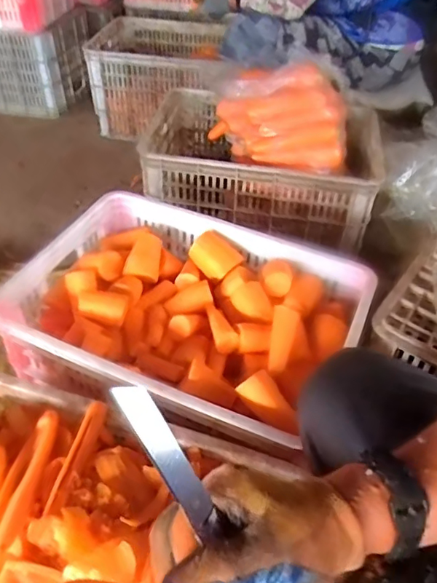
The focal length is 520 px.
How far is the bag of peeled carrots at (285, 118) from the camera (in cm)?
107.6
